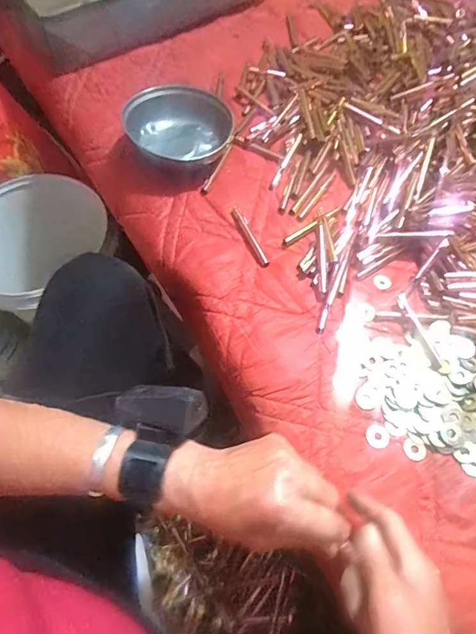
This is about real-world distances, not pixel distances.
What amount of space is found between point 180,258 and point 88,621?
1.178ft

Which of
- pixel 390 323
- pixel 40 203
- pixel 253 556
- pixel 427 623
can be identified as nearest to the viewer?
pixel 427 623

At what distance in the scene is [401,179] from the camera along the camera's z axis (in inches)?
20.50

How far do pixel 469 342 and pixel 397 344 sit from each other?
7.8 cm

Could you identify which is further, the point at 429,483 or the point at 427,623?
the point at 429,483

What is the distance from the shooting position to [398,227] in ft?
1.595

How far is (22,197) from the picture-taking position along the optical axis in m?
0.833

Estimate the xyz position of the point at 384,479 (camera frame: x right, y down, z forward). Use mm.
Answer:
(143, 157, 388)

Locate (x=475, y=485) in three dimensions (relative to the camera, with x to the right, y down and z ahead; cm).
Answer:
(23.1, 16.3, 38.3)

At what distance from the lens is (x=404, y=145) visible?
0.541 meters

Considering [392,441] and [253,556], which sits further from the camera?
[253,556]

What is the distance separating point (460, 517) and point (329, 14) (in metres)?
0.799

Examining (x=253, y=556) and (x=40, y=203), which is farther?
(x=40, y=203)

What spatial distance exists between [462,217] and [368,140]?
0.171m

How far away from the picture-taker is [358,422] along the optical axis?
41.4cm

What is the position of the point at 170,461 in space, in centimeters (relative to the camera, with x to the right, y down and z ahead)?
(-5.1, 11.1, 32.0)

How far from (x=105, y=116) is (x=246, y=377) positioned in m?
0.483

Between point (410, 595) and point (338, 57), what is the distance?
72.0 cm

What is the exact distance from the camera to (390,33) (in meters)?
0.662

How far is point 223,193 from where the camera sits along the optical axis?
54.9 centimetres

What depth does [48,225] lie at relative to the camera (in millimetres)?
876

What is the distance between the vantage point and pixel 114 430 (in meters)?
0.346

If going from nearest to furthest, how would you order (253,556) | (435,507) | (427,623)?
(427,623), (435,507), (253,556)
